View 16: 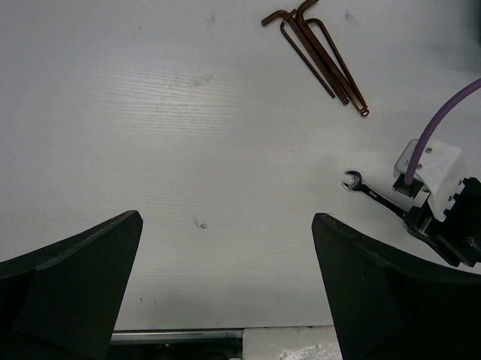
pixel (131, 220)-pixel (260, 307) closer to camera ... pixel (131, 220)
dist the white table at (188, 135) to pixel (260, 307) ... 10 inches
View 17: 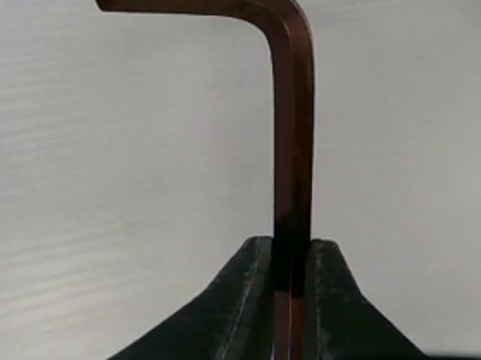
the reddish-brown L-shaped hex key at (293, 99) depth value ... 5 inches
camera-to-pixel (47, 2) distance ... 8 inches
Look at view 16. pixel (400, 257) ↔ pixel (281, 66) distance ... 14 inches
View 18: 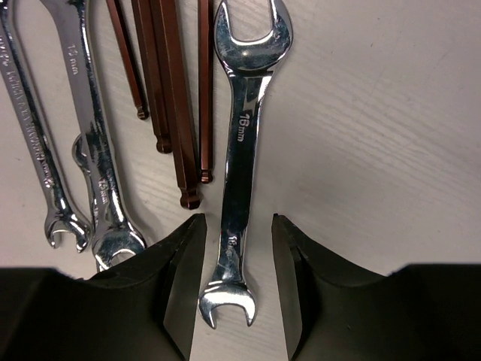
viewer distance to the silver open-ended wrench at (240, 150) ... 5 inches
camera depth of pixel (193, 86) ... 5 inches
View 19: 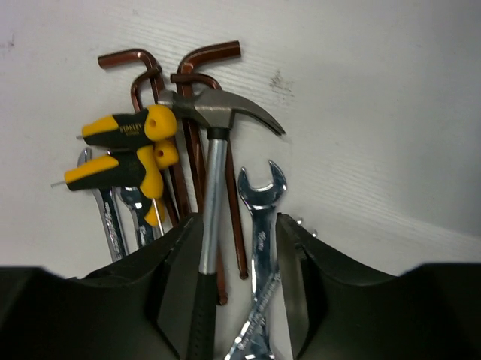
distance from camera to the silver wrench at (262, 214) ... 8 inches
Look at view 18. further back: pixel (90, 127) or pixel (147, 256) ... pixel (90, 127)
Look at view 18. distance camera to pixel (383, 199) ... 6 inches
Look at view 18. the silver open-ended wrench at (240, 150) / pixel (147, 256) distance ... 3 inches
